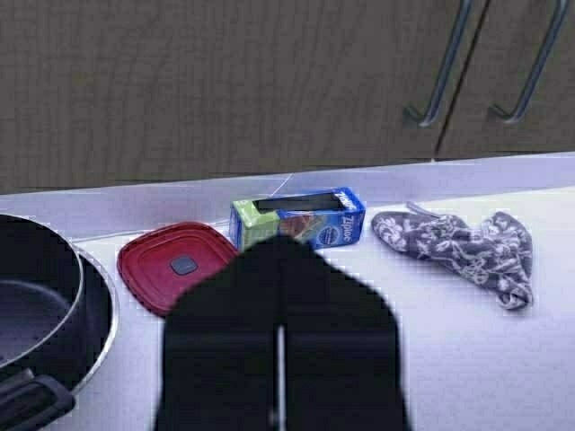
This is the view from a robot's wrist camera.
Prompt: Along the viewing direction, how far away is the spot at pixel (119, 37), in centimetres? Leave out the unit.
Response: 34.0

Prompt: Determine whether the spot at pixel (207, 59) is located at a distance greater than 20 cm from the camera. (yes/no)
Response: yes

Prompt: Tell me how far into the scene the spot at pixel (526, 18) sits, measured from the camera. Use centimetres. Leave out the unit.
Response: 42.3

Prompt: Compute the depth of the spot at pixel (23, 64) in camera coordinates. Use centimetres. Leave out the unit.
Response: 33.1

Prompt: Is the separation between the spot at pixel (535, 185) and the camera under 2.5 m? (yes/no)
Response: yes

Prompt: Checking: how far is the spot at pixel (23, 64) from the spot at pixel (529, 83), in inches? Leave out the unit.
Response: 13.1

